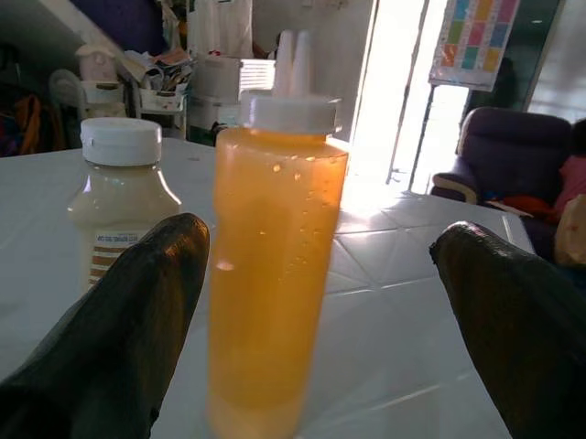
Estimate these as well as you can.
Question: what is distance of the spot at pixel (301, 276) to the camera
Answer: 0.152 m

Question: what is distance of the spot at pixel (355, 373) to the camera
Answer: 0.232 m

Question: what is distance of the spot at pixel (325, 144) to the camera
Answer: 0.143 m

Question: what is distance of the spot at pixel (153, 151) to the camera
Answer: 0.191 m

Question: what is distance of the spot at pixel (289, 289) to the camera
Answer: 0.153 m

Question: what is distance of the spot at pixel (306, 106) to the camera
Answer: 0.136 m

